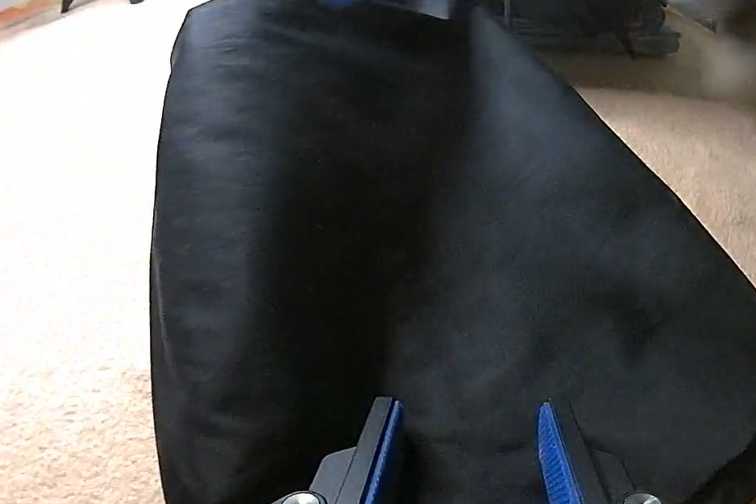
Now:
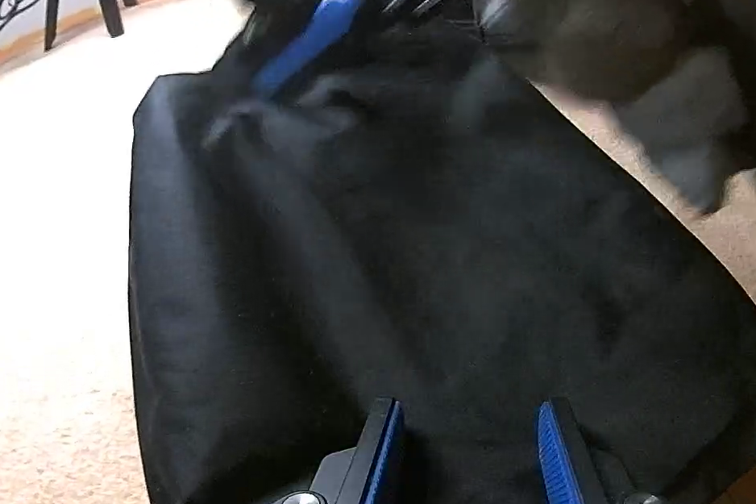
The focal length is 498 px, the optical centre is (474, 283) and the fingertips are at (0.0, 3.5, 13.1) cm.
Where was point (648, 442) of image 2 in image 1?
[666, 455]
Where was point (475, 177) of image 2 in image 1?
[515, 173]
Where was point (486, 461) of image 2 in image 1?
[504, 466]
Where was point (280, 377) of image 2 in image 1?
[308, 376]
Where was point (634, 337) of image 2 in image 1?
[661, 349]
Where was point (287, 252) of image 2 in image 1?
[318, 243]
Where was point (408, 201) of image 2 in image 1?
[445, 193]
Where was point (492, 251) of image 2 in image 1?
[527, 252]
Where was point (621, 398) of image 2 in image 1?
[643, 410]
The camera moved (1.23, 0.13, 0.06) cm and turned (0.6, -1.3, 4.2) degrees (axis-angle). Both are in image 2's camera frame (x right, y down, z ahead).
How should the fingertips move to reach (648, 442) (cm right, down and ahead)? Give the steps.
Match in image 1: (666, 455)
Lens distortion: too large to triangulate
Estimated depth: about 12.8 cm
Right of the camera: about 4.9 cm
Down from the camera: about 4.4 cm
From the fingertips = (right, down, depth) - fingertips = (4.9, 4.4, 12.8) - (0.0, 3.5, 13.1) = (4.9, 0.9, -0.3) cm
Between the fingers? maybe
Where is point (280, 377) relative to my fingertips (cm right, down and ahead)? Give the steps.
Match in image 1: (308, 376)
Lens distortion: too large to triangulate
Estimated depth: about 12.0 cm
Right of the camera: about -5.0 cm
Down from the camera: about 2.4 cm
From the fingertips = (right, down, depth) - fingertips = (-5.0, 2.4, 12.0) - (0.0, 3.5, 13.1) = (-5.0, -1.1, -1.1) cm
Between the fingers? no
